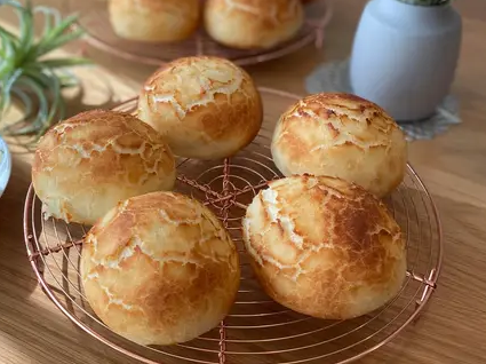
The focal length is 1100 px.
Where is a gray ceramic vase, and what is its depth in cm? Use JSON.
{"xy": [405, 56], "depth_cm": 101.4}
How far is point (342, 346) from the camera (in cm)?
83.5
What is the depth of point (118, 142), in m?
0.890
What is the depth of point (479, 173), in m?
1.001
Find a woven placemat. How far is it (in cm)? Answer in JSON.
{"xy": [411, 128], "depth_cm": 105.2}
